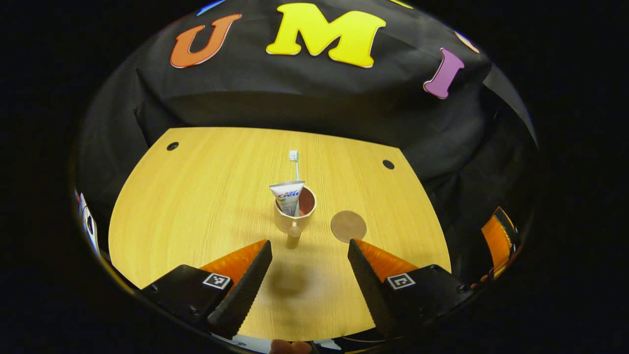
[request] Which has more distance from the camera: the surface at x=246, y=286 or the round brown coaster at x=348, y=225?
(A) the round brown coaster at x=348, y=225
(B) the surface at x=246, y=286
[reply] A
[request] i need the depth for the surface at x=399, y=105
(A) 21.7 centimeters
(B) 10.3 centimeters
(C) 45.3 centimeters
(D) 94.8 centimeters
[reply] C
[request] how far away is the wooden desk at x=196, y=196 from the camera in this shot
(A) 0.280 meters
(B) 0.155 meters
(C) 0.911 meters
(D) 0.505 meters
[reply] A
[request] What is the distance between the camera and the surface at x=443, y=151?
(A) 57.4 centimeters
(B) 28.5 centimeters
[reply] A
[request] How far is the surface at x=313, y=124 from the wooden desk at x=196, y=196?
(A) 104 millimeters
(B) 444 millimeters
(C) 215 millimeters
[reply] B
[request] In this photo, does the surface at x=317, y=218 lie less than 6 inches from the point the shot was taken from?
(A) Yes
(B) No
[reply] B
